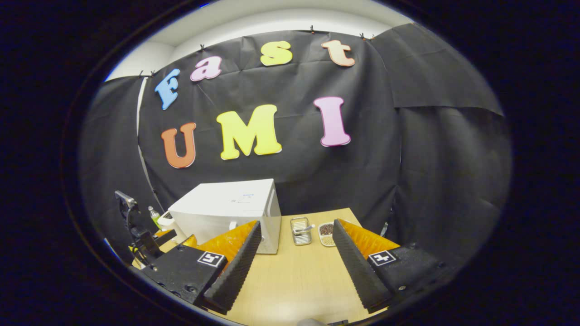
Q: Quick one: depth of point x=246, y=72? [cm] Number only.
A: 67.1
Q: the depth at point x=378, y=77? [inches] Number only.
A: 25.6
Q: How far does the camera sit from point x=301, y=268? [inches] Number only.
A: 15.1
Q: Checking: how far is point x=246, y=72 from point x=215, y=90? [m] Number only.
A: 0.227
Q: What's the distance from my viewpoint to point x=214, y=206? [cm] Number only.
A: 43.7
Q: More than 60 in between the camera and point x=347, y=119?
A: No
